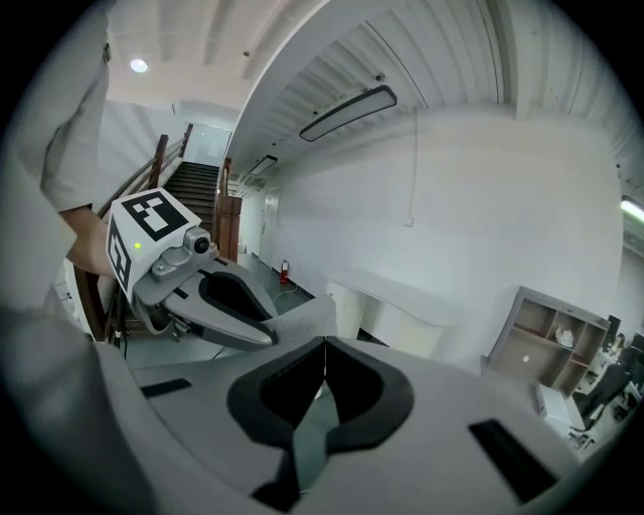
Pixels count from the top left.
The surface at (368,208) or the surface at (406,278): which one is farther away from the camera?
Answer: the surface at (368,208)
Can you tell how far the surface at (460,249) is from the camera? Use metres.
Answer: 0.812 m
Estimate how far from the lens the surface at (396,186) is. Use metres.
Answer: 1.130 m
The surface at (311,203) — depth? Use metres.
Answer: 1.976 m
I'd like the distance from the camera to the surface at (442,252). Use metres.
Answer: 0.903 m
